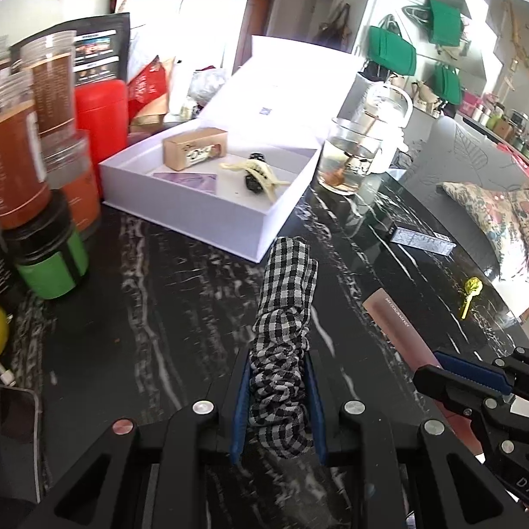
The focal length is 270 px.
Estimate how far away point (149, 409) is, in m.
0.16
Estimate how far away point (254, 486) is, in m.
0.14
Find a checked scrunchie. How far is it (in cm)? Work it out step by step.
Location: (284, 341)
Edge pixels: (251, 346), (309, 348)
Apparent size = √((309 - 251)² + (348 - 346)²) = 58 px
Real size ≈ 2.5 cm
Depth = focal length × real size / apparent size = 270 × 2.5 / 58 = 11.6 cm
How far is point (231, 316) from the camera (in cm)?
22.0
